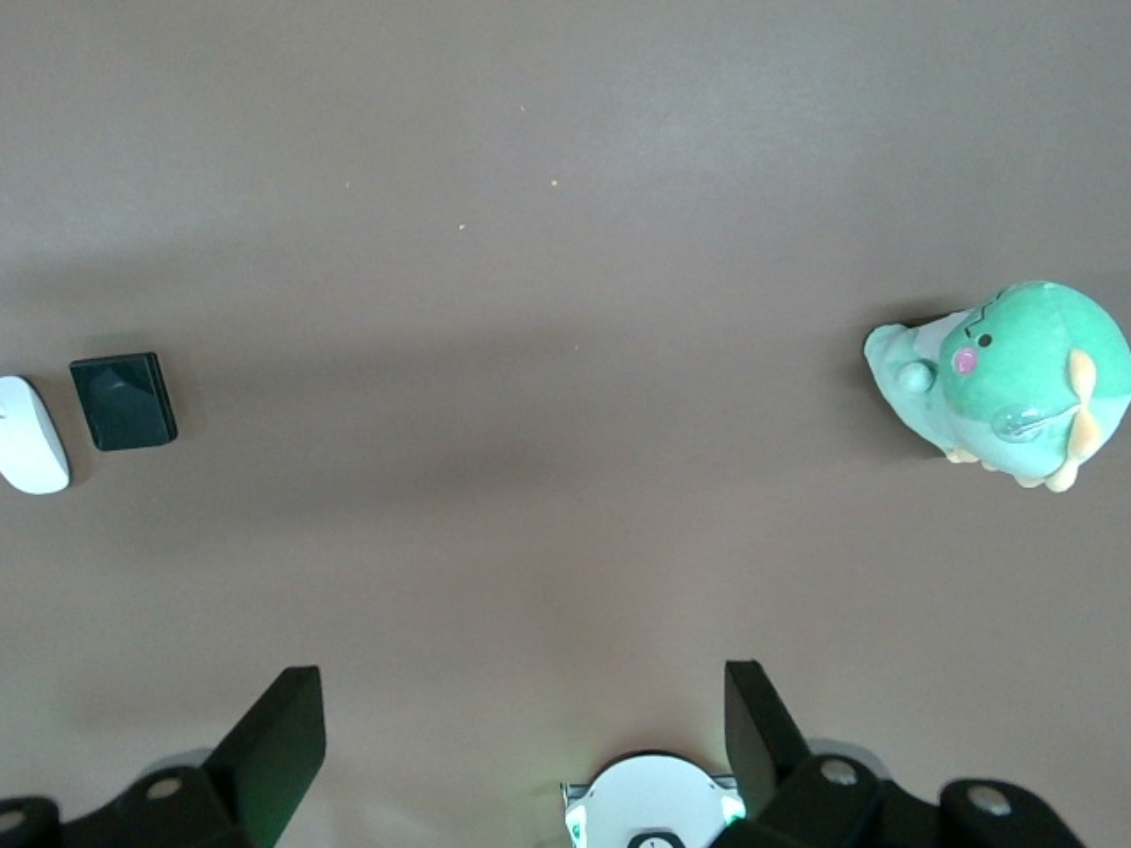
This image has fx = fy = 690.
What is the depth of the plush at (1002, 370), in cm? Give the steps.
Real size ≈ 12.3 cm
Opposite edges: (982, 304), (1039, 484)
Size in the image = √((1039 − 982)² + (484 − 304)²) = 189 px
Distance = focal length × real size / size in the image = 690 × 12.3 / 189 = 44.9 cm
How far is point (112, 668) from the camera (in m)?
0.707
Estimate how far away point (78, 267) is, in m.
0.584
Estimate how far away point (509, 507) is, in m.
0.634
